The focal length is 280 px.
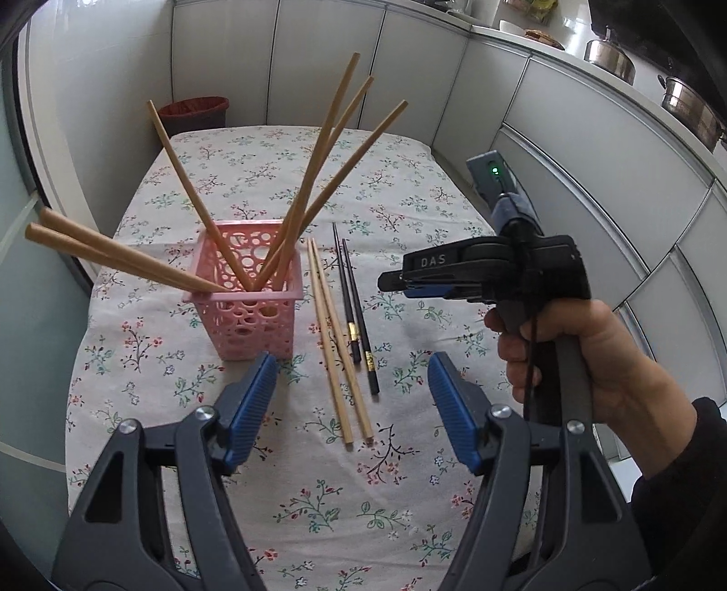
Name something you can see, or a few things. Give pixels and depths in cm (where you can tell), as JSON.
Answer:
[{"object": "red-brown bin", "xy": [193, 112]}, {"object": "pink perforated basket", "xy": [248, 303], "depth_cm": 16.7}]

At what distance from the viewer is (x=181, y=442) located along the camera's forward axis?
6.1 centimetres

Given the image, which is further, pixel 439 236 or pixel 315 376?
pixel 439 236

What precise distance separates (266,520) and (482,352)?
270 mm

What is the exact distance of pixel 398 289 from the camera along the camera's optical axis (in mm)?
246

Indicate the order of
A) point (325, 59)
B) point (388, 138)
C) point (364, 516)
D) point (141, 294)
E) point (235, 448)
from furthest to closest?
point (325, 59), point (388, 138), point (141, 294), point (364, 516), point (235, 448)

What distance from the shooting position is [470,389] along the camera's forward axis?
92 mm

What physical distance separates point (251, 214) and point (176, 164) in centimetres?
19.2

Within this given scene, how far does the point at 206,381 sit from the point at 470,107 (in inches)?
49.63

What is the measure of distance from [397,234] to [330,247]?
101 millimetres

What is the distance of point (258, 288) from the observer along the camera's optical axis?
8.17 inches

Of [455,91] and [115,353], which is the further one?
[455,91]

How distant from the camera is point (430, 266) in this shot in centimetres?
17.5

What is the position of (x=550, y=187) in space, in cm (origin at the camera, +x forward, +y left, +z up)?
(66.6, -62.0, 30.7)

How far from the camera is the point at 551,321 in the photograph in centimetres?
13.2

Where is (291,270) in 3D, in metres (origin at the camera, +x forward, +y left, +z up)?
(0.185, 0.040, 0.011)

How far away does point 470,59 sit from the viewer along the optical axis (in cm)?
82.5

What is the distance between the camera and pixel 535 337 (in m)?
0.139
